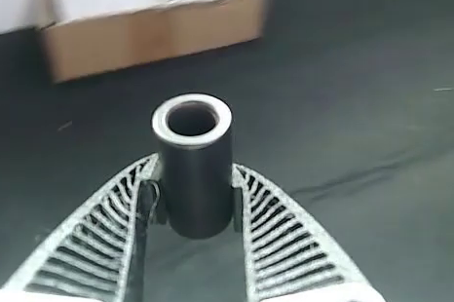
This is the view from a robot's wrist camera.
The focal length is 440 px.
Q: Give your best guess for how wide the sleeve is.
A: It's about 1.9cm across.
Q: Tell me how far into the scene the sleeve sits, measured from the camera.
A: Roughly 10.5cm.
